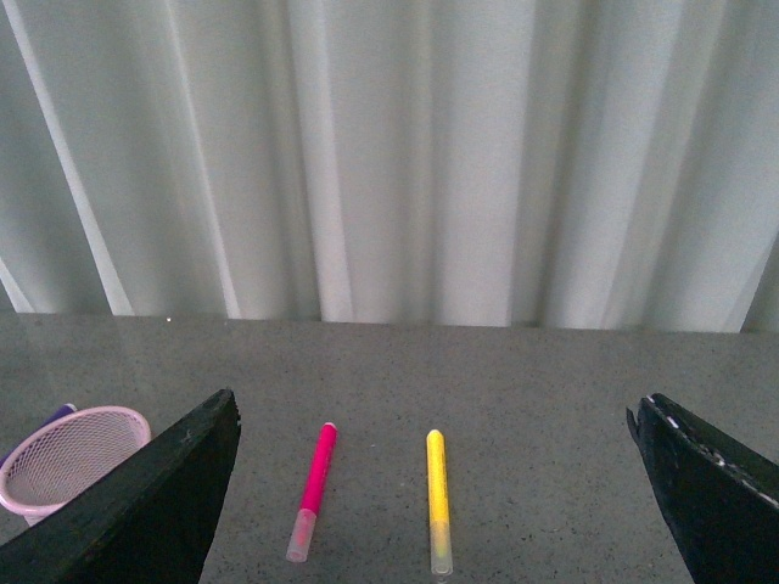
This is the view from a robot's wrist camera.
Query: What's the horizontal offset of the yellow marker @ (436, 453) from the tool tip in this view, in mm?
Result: Right by 33 mm.
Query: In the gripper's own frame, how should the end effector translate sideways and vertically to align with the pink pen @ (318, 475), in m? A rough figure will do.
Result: Left by 0.07 m, down by 0.28 m.
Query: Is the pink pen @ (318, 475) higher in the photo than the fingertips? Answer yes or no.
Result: No.
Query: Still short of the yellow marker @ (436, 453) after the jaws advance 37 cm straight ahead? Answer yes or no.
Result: No.
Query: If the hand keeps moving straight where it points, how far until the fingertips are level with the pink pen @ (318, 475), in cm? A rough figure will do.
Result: 21 cm.
